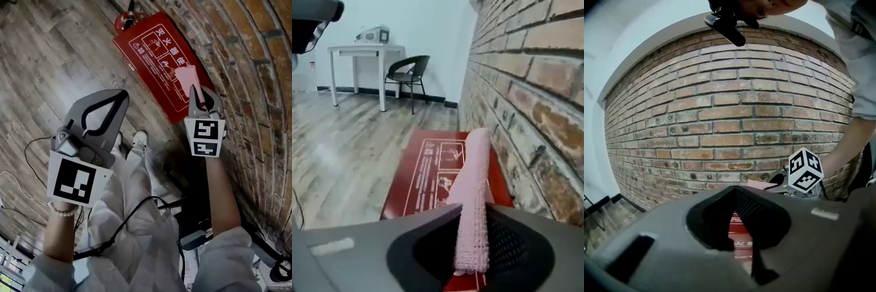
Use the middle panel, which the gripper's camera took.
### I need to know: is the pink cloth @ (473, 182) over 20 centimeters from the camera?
no

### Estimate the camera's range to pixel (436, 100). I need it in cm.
205 centimeters.

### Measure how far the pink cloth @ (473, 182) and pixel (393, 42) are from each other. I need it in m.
Estimated: 2.22 meters.

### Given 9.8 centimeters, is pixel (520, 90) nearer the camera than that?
no

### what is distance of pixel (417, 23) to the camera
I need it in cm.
It's roughly 144 centimeters from the lens.

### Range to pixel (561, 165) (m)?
Approximately 0.11 meters.

